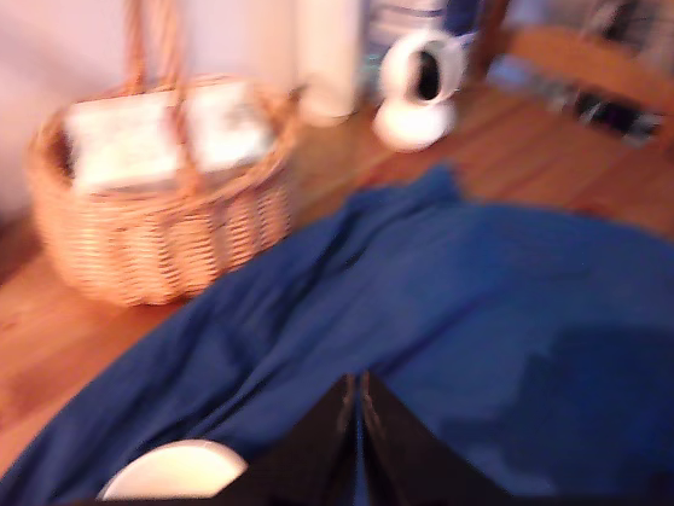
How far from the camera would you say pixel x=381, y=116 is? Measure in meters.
0.656 m.
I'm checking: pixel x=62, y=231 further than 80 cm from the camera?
No.
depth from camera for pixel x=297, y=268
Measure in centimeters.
46.1 cm.
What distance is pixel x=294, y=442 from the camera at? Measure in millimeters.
92 mm.
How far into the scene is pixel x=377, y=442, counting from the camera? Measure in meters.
0.094 m.
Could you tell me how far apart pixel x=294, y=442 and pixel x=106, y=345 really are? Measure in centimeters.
39.6 cm.
